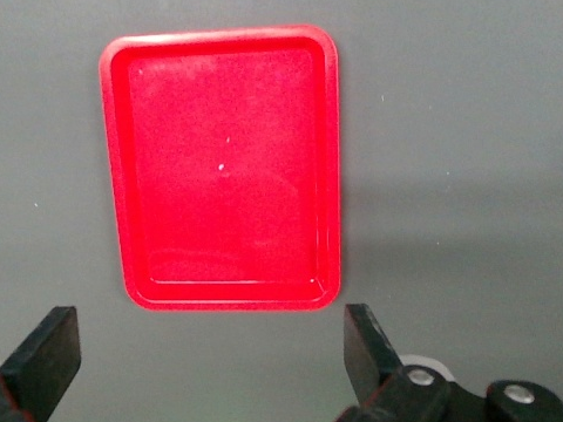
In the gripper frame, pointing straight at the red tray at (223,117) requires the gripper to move up.
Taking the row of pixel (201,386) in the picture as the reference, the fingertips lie above it.
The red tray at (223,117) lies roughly 39.1 centimetres from the fingertips.
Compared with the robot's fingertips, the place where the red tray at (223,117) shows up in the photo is higher.
